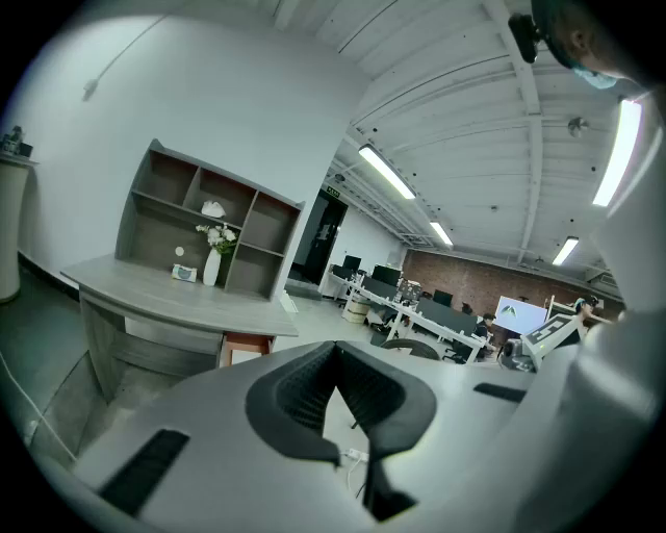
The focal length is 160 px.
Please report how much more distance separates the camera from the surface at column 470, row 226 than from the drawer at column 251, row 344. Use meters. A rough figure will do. Around 2.2 m.
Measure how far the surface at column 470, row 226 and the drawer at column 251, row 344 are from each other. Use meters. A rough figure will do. Around 4.3 m.
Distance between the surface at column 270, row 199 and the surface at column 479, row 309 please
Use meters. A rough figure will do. Around 5.2 m.
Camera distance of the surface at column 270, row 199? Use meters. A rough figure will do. Around 0.8 m.
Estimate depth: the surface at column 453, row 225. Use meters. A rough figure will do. Around 3.2 m.
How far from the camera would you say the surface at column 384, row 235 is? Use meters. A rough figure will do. Around 4.7 m.
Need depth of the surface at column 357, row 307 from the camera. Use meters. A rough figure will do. Around 3.1 m.
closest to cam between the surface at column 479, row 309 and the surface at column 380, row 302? The surface at column 380, row 302.
